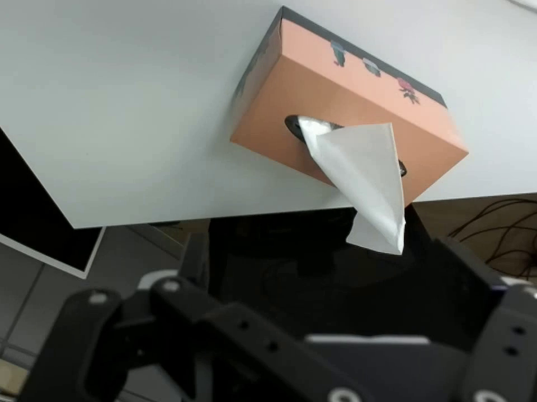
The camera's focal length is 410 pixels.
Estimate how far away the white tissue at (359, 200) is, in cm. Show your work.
Physical size: about 12.6 cm
Endpoints: (345, 127), (369, 248)
Apparent size = sqrt((369 - 345)^2 + (248 - 127)^2) = 123 px
Depth = focal length * physical size / apparent size = 410 * 12.6 / 123 = 42.0 cm
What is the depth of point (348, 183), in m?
0.393
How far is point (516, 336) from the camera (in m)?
0.089
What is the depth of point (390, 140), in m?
0.346
